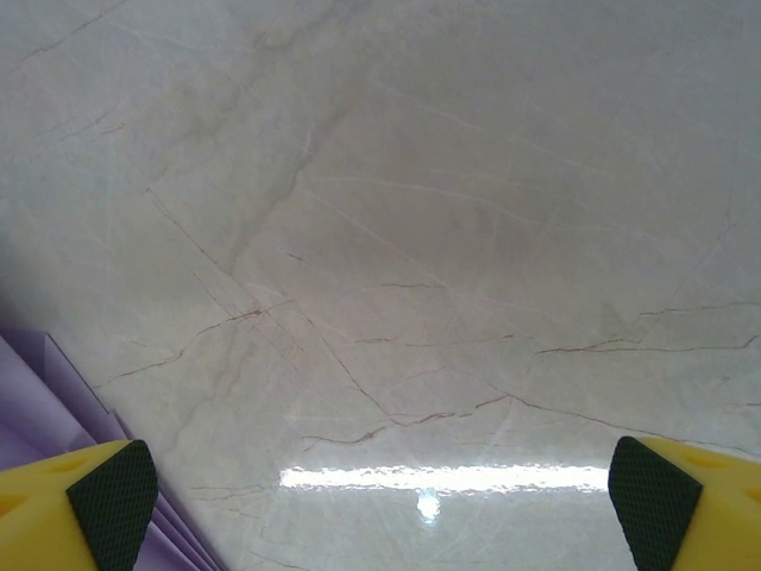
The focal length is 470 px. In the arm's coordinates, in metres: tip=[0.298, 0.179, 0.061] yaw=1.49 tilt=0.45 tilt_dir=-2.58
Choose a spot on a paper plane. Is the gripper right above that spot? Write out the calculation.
Paper plane: at (37, 397)
Where the gripper would land: (428, 386)
Offset right in the image ≈ -0.158 m
Offset up in the image ≈ -0.018 m
Image right, in the arm's axes = (cos(yaw), sin(yaw)) = (cos(1.49), sin(1.49)) = (0.081, 0.997)
Image up, in the arm's axes = (-sin(yaw), cos(yaw)) = (-0.997, 0.081)
Move = offset right × image right + offset up × image up = -0.158 × (0.081, 0.997) + (-0.018) × (-0.997, 0.081) = (0.005, -0.159) m
Goal = tip + move = (0.298, 0.179) + (0.005, -0.159) = (0.303, 0.020) m
Distance to move = √(0.005² + (-0.159)²) = 0.159 m
Lined up (within 0.02 m)? 0.159 ≥ 0.02, so no
